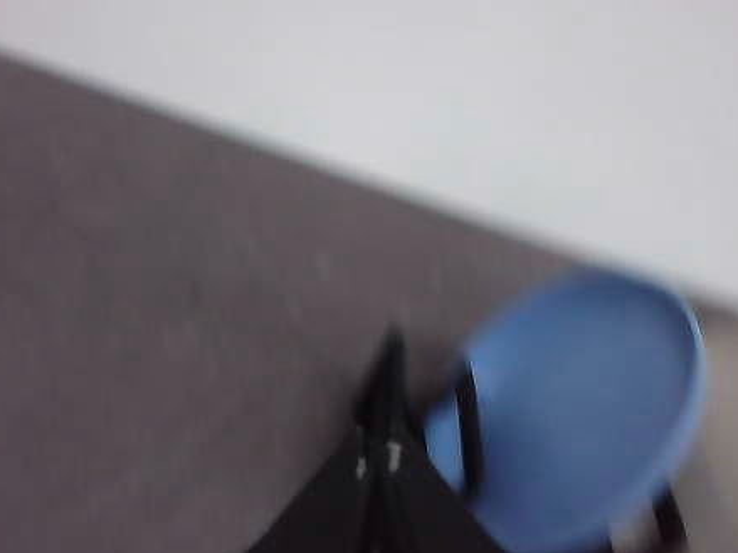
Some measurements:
Operator: Which of the spot at (316, 160) and the spot at (333, 397) is at the greater distance from the camera?
Robot: the spot at (316, 160)
Operator: What is the distance between the camera and the spot at (624, 219)? (Unit: cm)
Robot: about 83.1 centimeters
Operator: Is the spot at (145, 5) farther from the camera than the spot at (17, 323)?
Robot: yes
